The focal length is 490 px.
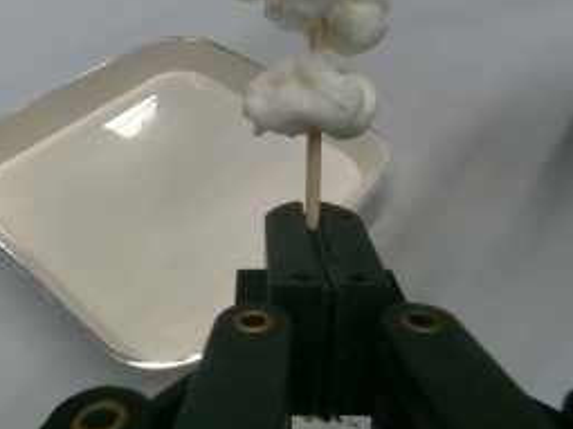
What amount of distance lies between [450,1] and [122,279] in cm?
30.6

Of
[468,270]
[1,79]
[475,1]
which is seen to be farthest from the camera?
[475,1]

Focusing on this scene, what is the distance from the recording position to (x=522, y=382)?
0.175 metres

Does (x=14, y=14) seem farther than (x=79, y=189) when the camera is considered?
Yes

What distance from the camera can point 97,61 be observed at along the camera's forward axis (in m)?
0.277

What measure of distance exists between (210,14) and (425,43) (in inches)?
5.58

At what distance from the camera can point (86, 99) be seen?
9.42 inches

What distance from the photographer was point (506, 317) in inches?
7.54

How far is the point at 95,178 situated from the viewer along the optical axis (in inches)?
8.54

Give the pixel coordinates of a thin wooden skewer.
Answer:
(311, 171)

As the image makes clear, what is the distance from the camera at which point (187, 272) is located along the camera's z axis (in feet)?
0.623

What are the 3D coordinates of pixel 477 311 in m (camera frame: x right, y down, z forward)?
(0.073, 0.037, 0.192)

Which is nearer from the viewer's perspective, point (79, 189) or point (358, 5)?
point (358, 5)

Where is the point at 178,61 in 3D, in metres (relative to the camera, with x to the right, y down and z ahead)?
(-0.061, -0.085, 0.269)

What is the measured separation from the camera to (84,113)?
0.240 m

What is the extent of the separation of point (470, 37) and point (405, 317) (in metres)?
0.302

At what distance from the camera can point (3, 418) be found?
0.494ft

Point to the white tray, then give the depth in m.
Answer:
[120, 192], 0.213 m

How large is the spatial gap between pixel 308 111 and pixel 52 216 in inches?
5.88
